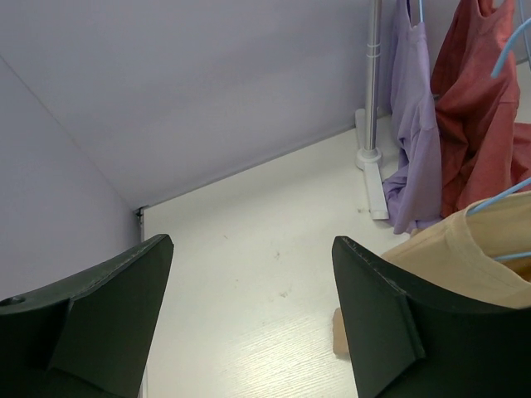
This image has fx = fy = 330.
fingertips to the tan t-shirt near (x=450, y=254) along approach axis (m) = 0.08
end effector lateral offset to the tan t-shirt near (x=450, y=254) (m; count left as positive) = -0.18
